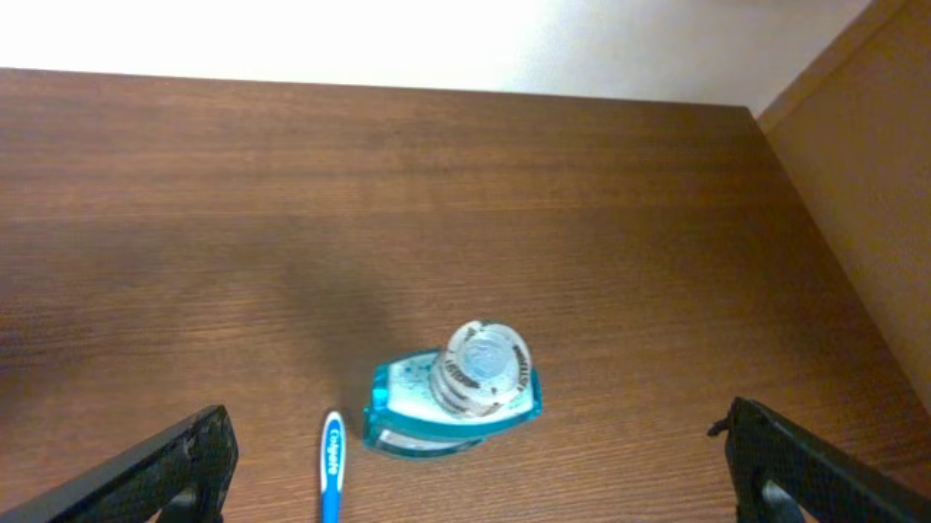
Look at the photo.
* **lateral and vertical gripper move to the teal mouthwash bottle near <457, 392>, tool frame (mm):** left 2; down 45
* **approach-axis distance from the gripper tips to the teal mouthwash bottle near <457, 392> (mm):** 65
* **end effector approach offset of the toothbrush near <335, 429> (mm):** 153
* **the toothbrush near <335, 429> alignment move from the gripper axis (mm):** left 80; down 149
